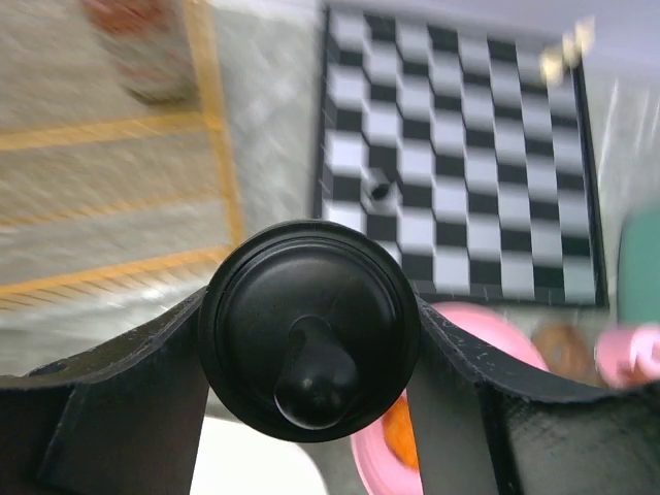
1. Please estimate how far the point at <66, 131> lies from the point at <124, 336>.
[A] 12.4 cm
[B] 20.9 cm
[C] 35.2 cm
C
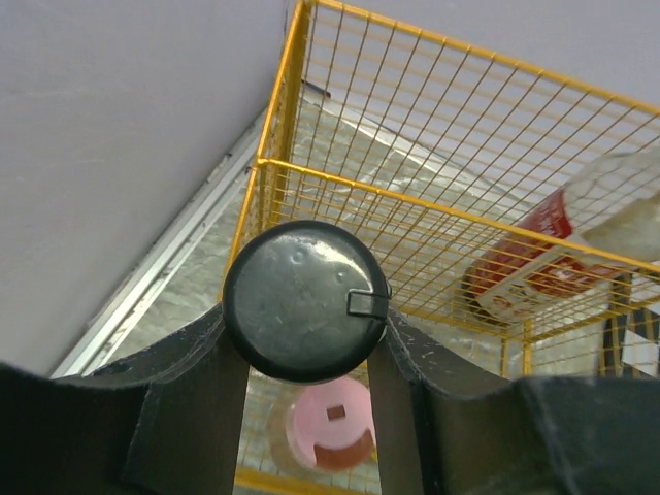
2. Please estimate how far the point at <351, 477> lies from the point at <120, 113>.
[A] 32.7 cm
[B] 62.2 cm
A
